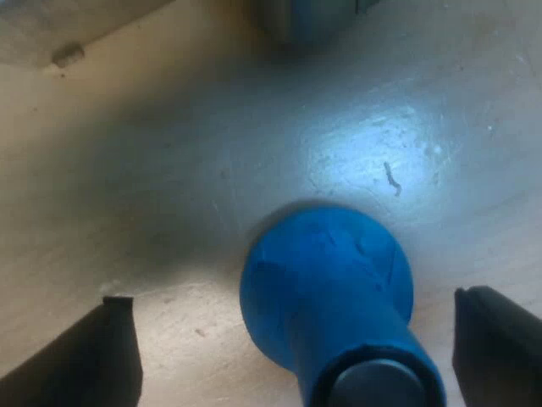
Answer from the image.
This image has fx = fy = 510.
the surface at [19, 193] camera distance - 14.5 cm.
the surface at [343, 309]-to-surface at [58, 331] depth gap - 5.0 cm.
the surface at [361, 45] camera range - 14.4 cm.
